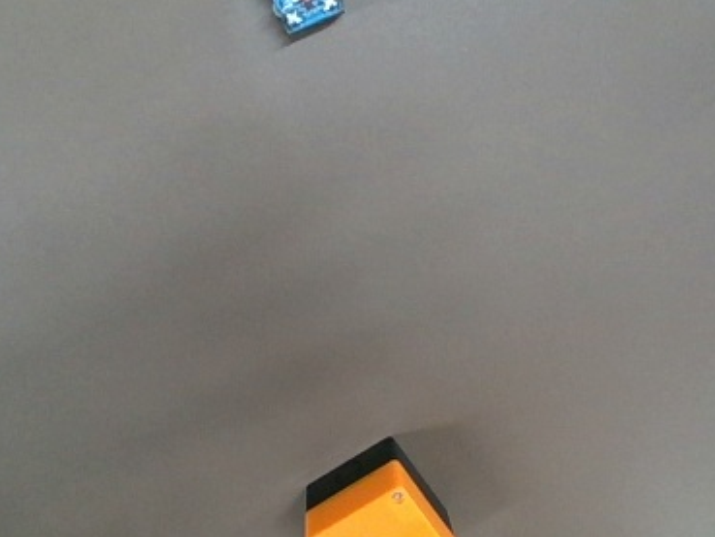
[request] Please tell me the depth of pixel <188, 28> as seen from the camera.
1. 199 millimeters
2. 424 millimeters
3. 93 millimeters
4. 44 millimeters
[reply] 2.
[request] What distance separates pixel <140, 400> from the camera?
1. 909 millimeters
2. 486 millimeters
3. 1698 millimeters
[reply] 2.
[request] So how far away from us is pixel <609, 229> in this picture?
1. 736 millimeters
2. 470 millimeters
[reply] 2.
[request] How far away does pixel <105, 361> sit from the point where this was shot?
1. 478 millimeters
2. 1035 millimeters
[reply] 1.
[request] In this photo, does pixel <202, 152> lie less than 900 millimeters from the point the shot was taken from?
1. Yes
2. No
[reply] 1.
